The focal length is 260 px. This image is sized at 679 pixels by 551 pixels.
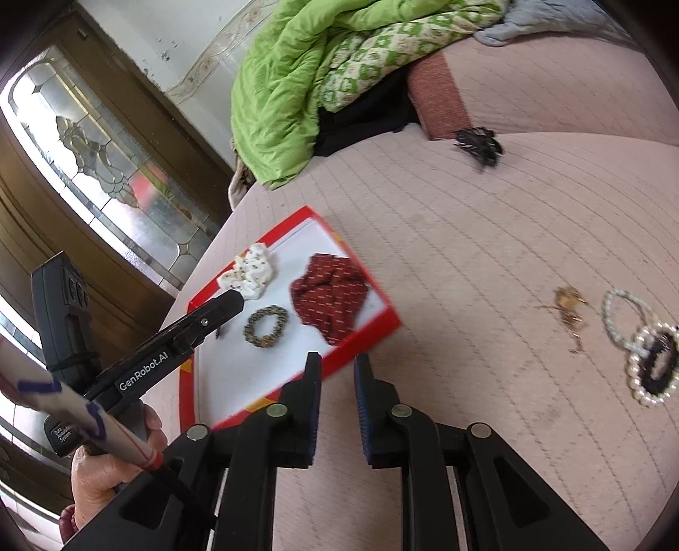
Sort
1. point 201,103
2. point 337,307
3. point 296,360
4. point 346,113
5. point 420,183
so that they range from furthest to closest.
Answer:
point 201,103 → point 346,113 → point 420,183 → point 296,360 → point 337,307

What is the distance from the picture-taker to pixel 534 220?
19.7 cm

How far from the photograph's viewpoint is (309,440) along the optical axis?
0.232 feet

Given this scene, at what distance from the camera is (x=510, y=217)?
8.50 inches

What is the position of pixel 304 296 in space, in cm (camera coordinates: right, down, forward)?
(-2.8, 0.4, 23.6)

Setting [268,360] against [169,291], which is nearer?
[268,360]

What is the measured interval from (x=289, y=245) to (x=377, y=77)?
0.377 metres

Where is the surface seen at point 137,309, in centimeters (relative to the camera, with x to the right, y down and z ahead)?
(-70.1, 6.0, 72.8)

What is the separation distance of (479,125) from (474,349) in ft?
1.345

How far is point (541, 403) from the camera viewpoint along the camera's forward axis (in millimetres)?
120

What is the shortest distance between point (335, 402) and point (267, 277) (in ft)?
0.623

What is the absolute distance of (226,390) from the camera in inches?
10.37

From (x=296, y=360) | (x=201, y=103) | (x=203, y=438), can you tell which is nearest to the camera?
(x=203, y=438)

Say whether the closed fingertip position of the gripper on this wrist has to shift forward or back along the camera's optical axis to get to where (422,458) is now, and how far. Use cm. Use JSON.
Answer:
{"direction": "back", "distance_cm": 7.4}

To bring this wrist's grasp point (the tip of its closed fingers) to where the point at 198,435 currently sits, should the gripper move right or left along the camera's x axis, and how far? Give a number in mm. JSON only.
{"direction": "left", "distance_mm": 43}

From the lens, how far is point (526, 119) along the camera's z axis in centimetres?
28.0

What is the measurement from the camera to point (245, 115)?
1.684 ft

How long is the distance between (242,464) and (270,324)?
243 millimetres

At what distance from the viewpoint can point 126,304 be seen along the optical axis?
0.694 m

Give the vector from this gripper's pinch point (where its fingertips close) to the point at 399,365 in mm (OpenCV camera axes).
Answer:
(49, 22, 67)

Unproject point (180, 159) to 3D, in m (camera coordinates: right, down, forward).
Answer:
(-0.629, -0.540, 0.817)

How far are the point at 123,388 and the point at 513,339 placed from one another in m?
0.246

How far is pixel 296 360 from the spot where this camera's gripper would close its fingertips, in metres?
0.120

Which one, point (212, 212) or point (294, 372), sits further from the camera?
point (212, 212)

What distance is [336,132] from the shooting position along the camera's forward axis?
49.6 cm

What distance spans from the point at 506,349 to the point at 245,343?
0.886 feet

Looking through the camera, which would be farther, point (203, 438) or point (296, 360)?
point (296, 360)
